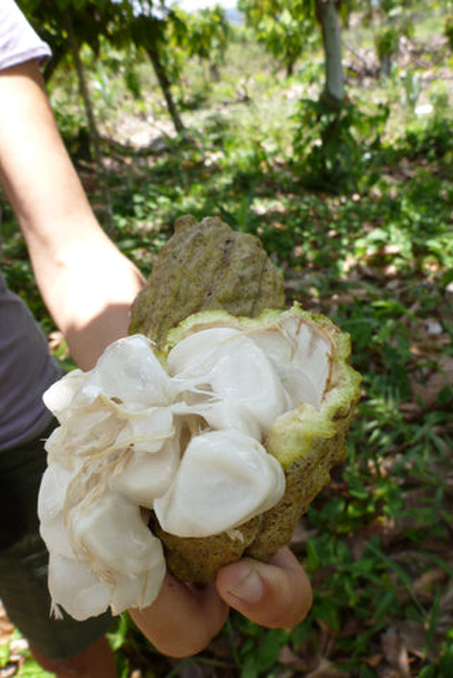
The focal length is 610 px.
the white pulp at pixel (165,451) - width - 0.072 metres.
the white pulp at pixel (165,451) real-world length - 0.115 metres.
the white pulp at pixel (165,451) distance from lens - 0.196 metres.
